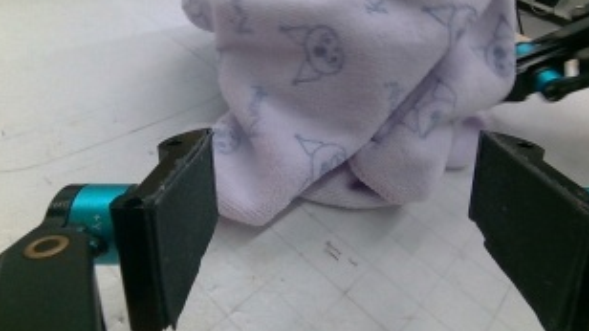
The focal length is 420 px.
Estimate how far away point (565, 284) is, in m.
0.07
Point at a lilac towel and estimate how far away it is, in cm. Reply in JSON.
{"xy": [358, 22], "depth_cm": 15.9}
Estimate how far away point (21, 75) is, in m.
0.22
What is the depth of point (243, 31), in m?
0.17
